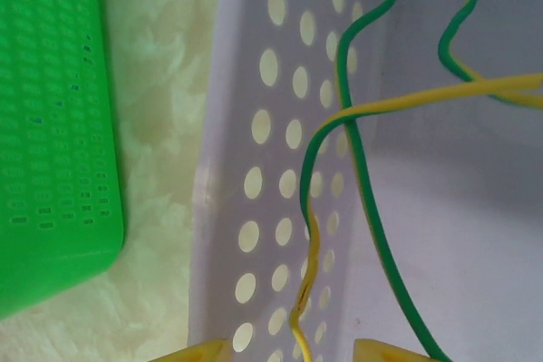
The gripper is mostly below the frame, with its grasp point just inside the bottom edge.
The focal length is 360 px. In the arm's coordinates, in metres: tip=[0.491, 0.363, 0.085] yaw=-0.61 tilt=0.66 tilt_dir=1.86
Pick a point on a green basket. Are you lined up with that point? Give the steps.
Green basket: pixel (61, 213)
Where the gripper would land if lowered straight down: (372, 297)
Offset right in the image ≈ -0.145 m
Offset up in the image ≈ 0.035 m
Image right, in the arm's axes = (cos(yaw), sin(yaw)) = (cos(-0.61), sin(-0.61)) = (0.820, -0.573)
Image up, in the arm's axes = (-sin(yaw), cos(yaw)) = (0.573, 0.820)
Move = offset right * image right + offset up * image up = -0.145 * (0.820, -0.573) + 0.035 * (0.573, 0.820) = (-0.099, 0.112) m
Target = tip + move = (0.491, 0.363) + (-0.099, 0.112) = (0.392, 0.475) m
Length of the move = sqrt((-0.099)^2 + 0.112^2) = 0.149 m
Lined up (within 0.02 m)? 0.149 >= 0.02, so no
